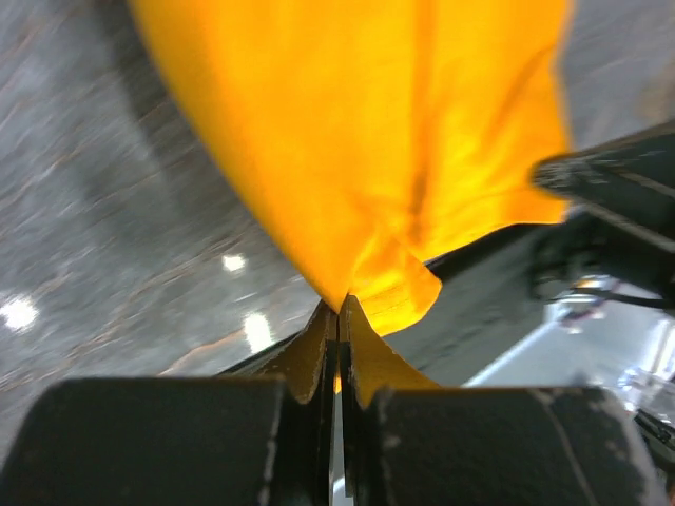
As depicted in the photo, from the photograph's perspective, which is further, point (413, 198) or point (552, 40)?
point (552, 40)

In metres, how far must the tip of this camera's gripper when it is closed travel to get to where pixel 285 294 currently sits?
0.072

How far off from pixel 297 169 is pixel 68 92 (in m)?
0.090

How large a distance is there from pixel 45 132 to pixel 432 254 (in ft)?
0.648

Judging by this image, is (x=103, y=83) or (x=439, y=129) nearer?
(x=103, y=83)

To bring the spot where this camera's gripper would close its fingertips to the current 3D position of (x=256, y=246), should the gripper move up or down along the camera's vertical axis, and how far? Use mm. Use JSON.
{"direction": "up", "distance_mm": 23}

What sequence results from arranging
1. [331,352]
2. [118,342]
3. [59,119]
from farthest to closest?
[118,342] > [59,119] > [331,352]

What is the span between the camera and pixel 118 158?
5.84 inches

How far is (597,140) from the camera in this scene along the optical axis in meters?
0.356

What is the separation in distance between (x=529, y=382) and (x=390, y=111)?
366mm

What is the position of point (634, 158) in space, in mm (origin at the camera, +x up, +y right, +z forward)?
(50, 152, 214)

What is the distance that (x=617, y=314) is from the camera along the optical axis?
54.0 cm

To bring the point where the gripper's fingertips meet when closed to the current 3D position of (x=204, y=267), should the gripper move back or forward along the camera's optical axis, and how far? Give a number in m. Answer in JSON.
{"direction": "forward", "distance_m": 0.034}

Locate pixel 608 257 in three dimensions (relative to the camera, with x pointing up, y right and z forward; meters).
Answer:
(-0.002, 0.233, 0.360)

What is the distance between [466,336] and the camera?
33.2 centimetres

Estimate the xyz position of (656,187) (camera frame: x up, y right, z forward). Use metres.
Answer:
(0.035, 0.161, 0.210)

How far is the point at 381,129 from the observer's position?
20.4cm

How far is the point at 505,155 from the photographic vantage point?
24.9 centimetres

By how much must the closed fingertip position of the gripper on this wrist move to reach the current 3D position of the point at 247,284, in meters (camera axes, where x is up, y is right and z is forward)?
(0.005, -0.045, 0.050)

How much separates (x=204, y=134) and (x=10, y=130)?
6.0 centimetres

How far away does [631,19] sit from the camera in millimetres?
319

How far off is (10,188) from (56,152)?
0.060 feet

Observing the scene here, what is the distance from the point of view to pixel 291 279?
0.214 m

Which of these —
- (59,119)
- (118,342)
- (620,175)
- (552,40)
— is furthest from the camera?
(552,40)

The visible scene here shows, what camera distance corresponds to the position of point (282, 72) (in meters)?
0.171

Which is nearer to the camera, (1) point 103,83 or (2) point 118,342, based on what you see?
(1) point 103,83

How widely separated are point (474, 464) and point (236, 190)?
0.531 feet
